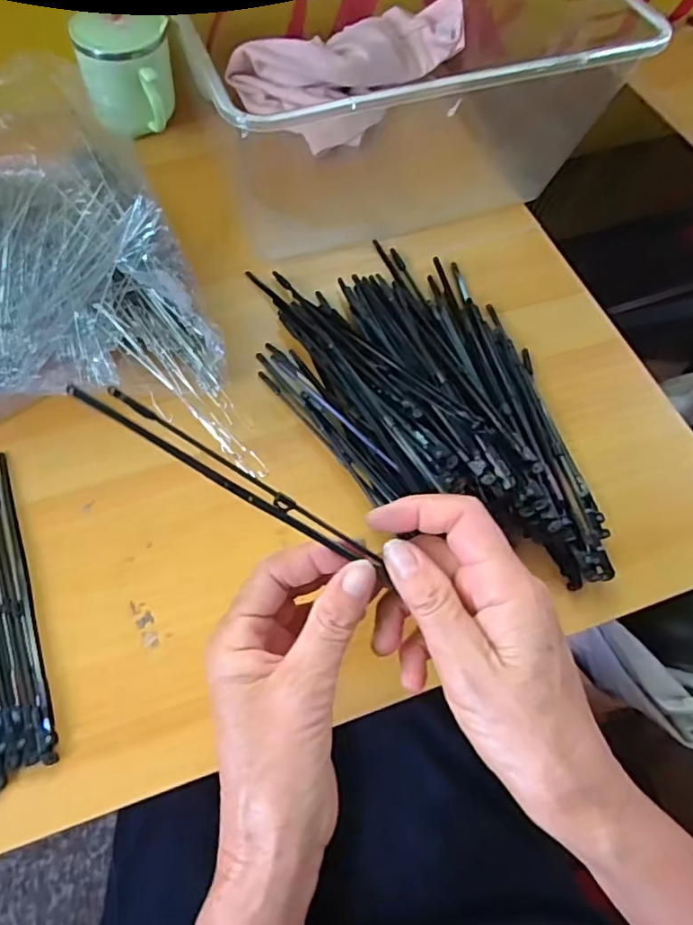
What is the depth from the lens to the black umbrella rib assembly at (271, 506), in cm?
24.6
